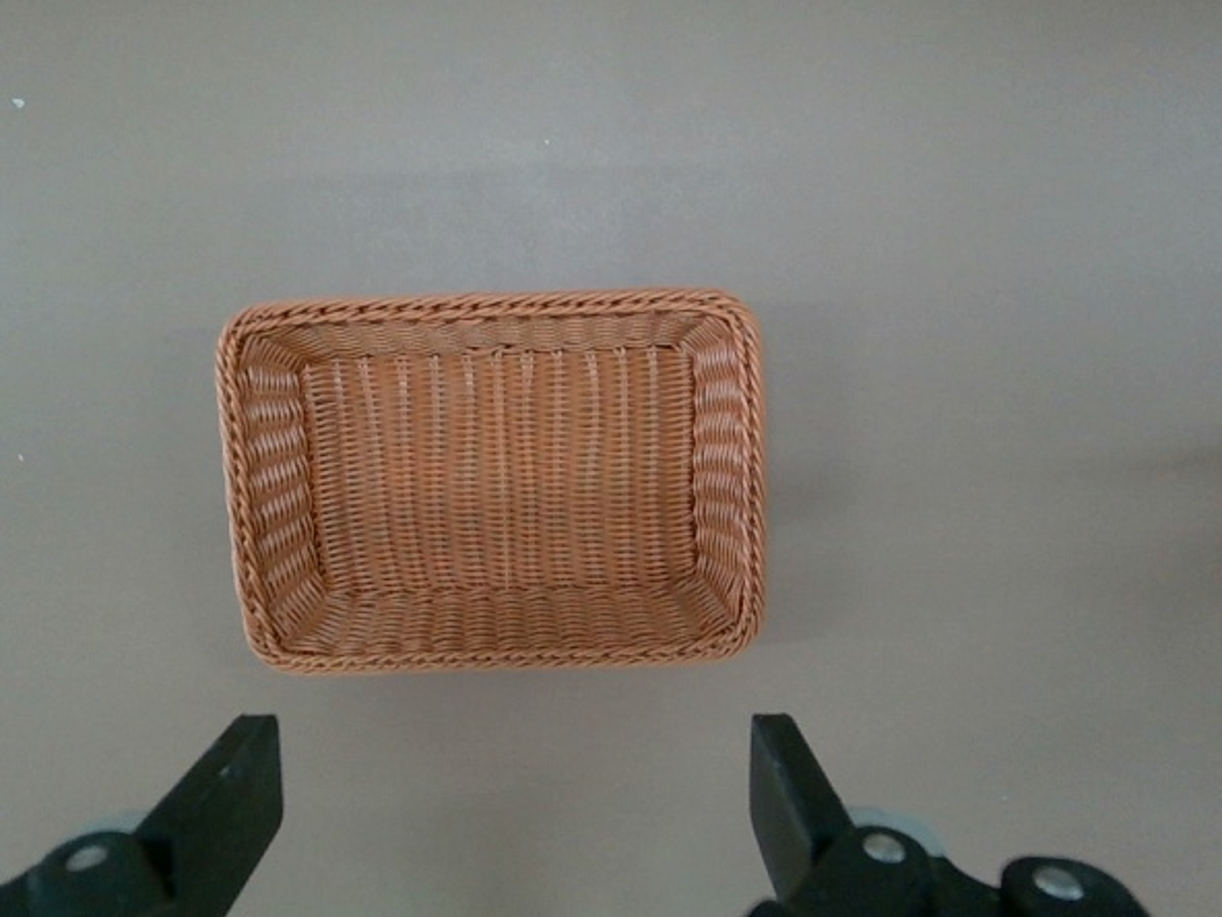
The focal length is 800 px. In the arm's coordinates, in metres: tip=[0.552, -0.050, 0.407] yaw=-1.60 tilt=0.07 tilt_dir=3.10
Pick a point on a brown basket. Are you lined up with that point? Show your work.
Brown basket: at (486, 482)
Going straight down, the gripper lands at: (553, 430)
Error right in the picture: about -0.048 m
Error up in the picture: about -0.035 m
Picture right, in the arm's axes = (cos(yaw), sin(yaw)) = (cos(-1.60), sin(-1.60)) = (-0.029, -1.000)
Picture up, in the arm's axes = (-sin(yaw), cos(yaw)) = (1.000, -0.029)
Move = error right * picture right + error up * picture up = -0.048 * (-0.029, -1.000) + (-0.035) * (1.000, -0.029) = (-0.034, 0.049) m
Goal = tip + move = (0.552, -0.050) + (-0.034, 0.049) = (0.518, -0.001) m
Distance to move = sqrt((-0.034)^2 + 0.049^2) = 0.060 m
Lined up (within 0.02 m)? 0.060 >= 0.02, so no
